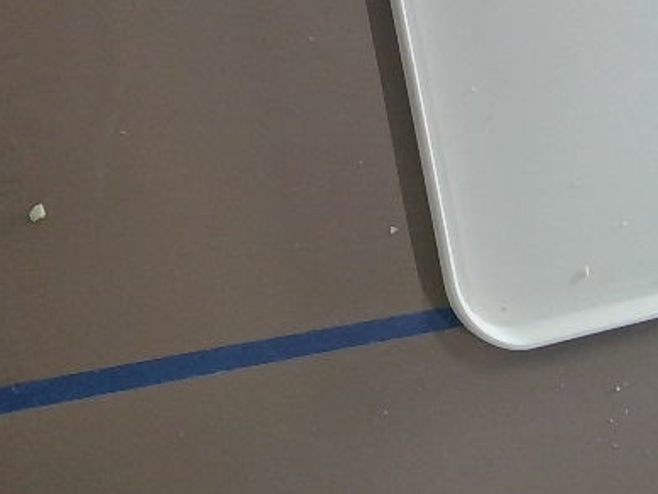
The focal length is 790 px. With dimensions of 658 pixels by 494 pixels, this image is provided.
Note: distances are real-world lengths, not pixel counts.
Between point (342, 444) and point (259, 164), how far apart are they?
0.12 meters

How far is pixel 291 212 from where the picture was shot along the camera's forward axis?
1.087ft

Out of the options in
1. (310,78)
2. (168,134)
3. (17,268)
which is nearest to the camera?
(17,268)

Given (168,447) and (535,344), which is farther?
(535,344)

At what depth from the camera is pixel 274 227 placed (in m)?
0.33

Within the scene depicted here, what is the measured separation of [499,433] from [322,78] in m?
0.18

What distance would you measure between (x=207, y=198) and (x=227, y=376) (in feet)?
0.23

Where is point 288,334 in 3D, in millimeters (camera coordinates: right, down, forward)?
(-17, 36, 327)

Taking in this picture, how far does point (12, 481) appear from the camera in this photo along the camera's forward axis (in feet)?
0.95

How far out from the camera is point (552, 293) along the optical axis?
367mm

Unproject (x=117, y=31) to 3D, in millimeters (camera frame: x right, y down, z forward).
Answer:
(-86, -87, 314)

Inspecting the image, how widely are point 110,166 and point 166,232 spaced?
0.03m

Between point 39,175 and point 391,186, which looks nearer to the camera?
point 39,175

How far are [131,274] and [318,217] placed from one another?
8.1 cm

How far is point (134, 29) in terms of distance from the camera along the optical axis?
0.32 meters

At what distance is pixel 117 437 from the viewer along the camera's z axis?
30.2cm

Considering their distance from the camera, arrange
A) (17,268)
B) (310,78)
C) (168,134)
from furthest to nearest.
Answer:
1. (310,78)
2. (168,134)
3. (17,268)

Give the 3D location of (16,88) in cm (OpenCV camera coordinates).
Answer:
(-12.0, -6.1, 30.0)

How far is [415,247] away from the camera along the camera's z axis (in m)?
0.35

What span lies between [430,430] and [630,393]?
10.6cm

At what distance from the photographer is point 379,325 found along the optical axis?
13.39 inches

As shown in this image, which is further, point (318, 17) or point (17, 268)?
point (318, 17)

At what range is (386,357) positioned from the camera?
0.34m
